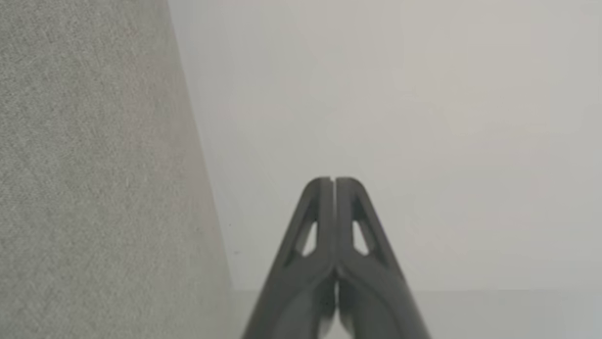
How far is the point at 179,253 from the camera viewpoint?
0.370 m

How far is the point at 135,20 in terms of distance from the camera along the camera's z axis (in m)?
0.308

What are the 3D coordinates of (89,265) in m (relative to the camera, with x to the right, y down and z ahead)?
(-0.104, 0.047, 0.248)

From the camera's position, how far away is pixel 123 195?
28.4cm

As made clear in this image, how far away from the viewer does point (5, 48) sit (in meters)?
0.193

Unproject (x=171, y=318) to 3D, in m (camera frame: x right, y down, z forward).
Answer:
(-0.089, 0.104, 0.349)

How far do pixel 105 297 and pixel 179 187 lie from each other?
4.90 inches

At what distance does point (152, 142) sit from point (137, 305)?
10.3cm

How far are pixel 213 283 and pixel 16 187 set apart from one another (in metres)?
0.273

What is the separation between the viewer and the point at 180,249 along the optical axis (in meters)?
0.370

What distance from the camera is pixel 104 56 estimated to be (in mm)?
267

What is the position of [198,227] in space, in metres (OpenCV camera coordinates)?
(-0.084, 0.048, 0.412)

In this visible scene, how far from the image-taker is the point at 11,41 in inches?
7.70

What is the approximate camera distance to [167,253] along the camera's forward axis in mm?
347

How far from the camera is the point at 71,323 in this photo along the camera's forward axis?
0.762ft
